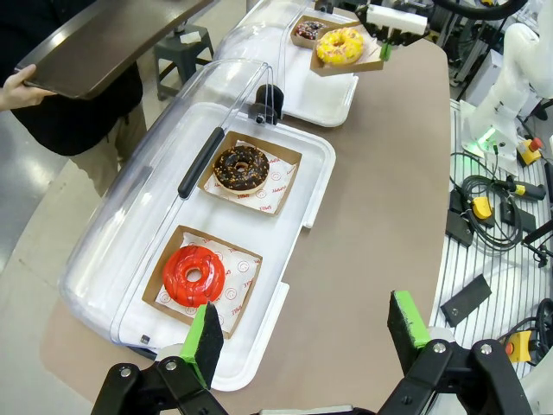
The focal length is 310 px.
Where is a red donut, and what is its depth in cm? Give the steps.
Pixel: (188, 293)
Opposite edges: (193, 245), (193, 307)
Apparent size = 307 − 245 = 62 px
True size ≈ 9.0 cm
Distance = focal length × true size ÷ apparent size = 310 × 9.0 ÷ 62 = 45.0 cm
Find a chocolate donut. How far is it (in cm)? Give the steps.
Pixel: (240, 169)
Opposite edges: (213, 169), (269, 169)
Apparent size = 269 − 213 = 56 px
True size ≈ 9.3 cm
Distance = focal length × true size ÷ apparent size = 310 × 9.3 ÷ 56 = 51.5 cm
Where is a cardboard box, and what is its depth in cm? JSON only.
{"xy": [175, 241], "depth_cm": 46.4}
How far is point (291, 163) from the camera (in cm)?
57.3
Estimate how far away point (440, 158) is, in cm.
68.3
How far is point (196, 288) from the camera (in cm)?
42.7
